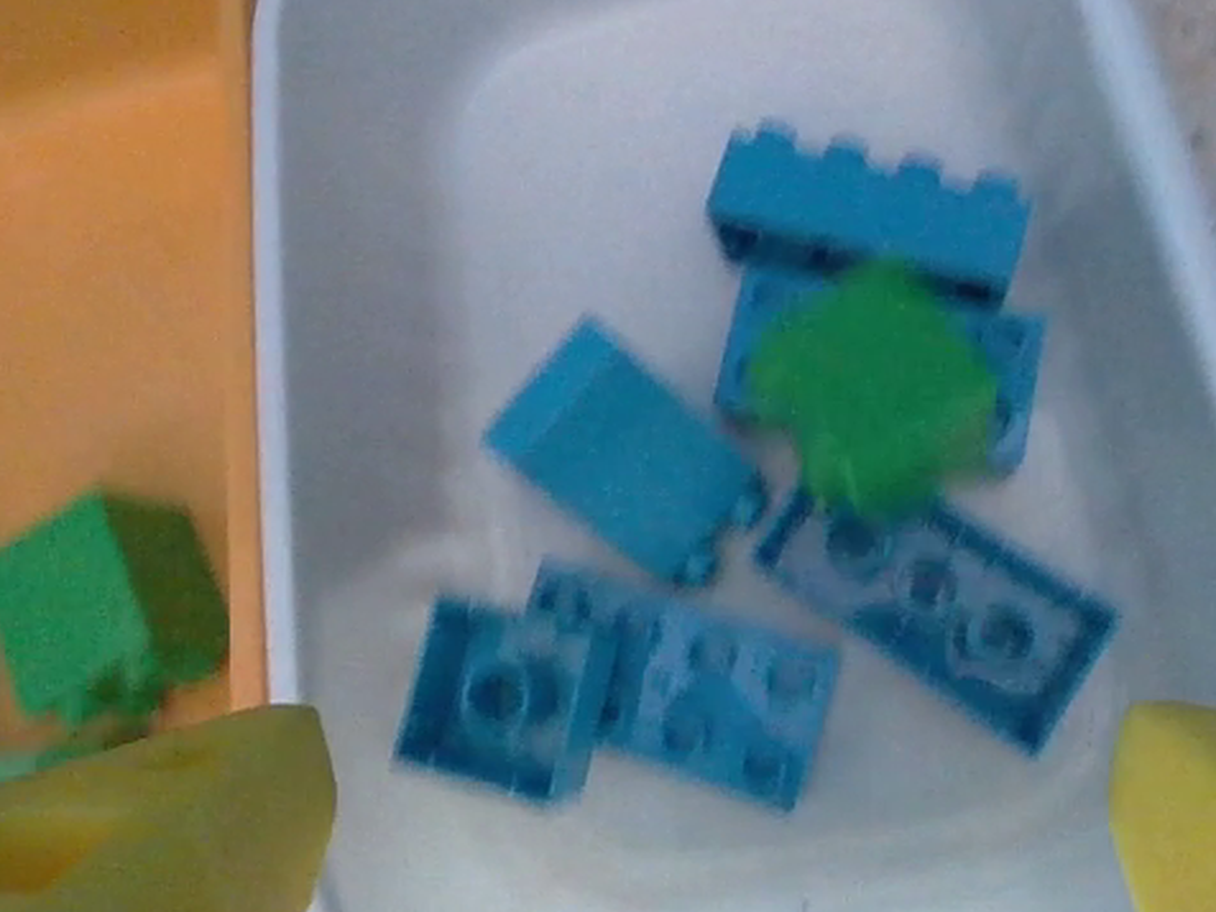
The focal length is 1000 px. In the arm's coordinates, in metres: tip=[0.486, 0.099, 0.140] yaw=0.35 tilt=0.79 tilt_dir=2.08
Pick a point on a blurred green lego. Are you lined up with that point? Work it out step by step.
Blurred green lego: pixel (877, 387)
Going straight down, the gripper lands at: (806, 734)
Gap right in the image ≈ 0.017 m
Gap up in the image ≈ 0.061 m
Image right, in the arm's axes = (cos(yaw), sin(yaw)) = (cos(0.35), sin(0.35)) = (0.939, 0.343)
Image up, in the arm's axes = (-sin(yaw), cos(yaw)) = (-0.343, 0.939)
Move = gap right × image right + gap up × image up = 0.017 × (0.939, 0.343) + 0.061 × (-0.343, 0.939) = (-0.005, 0.063) m
Target = tip + move = (0.486, 0.099) + (-0.005, 0.063) = (0.481, 0.162) m
Distance to move = √((-0.005)² + 0.063²) = 0.063 m
Lined up (within 0.02 m)? 0.063 ≥ 0.02, so no
